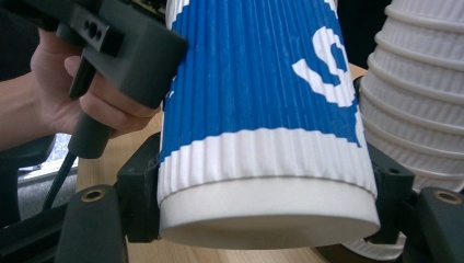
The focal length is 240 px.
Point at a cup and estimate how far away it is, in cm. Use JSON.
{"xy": [257, 110], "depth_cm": 5.7}
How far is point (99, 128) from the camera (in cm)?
15.9
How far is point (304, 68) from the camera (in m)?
0.06
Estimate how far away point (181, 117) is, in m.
0.06
